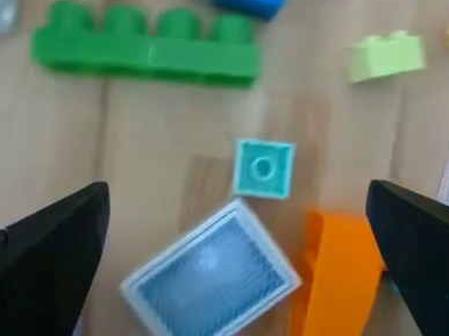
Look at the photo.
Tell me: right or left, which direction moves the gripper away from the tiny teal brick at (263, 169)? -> left
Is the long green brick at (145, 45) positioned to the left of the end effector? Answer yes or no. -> yes
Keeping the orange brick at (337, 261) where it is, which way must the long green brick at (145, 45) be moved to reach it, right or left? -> right
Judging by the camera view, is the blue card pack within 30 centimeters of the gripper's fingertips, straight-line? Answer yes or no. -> yes
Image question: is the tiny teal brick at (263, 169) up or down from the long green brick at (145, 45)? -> down
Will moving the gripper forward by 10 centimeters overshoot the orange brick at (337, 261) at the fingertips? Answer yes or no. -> yes
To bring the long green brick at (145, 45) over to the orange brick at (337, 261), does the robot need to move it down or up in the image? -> down
